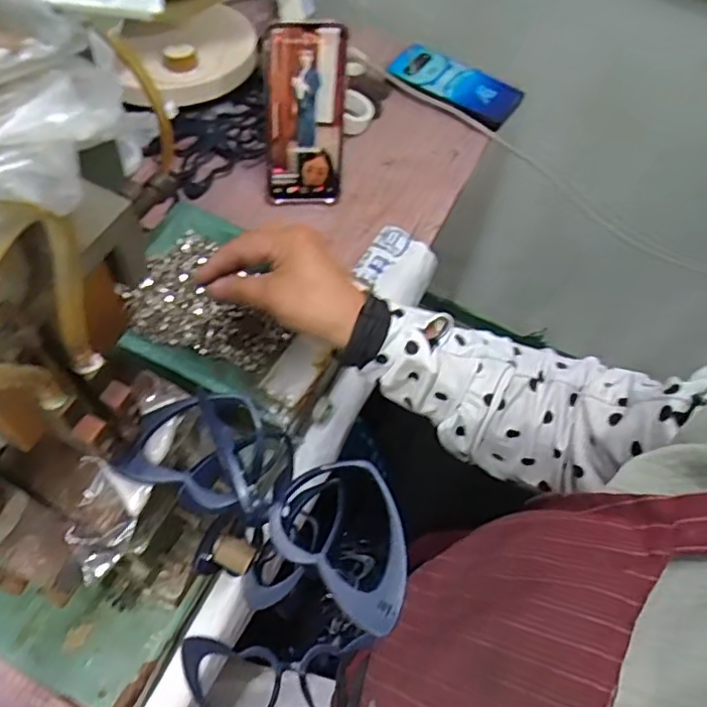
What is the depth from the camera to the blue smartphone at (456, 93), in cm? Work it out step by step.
Edges: (398, 54), (512, 114)
Physical size parallel to the image plane ≈ 15.6 cm
Size in the image = √((512 − 398)² + (114 − 54)²) = 129 px
Focal length ≈ 590 px
Depth = focal length × physical size / size in the image = 590 × 15.6 / 129 = 71.3 cm
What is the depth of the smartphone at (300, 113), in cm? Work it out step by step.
Edges: (305, 21), (305, 203)
Physical size parallel to the image plane ≈ 17.8 cm
Size in the image = 203 − 21 = 182 px
Depth = focal length × physical size / size in the image = 590 × 17.8 / 182 = 57.7 cm
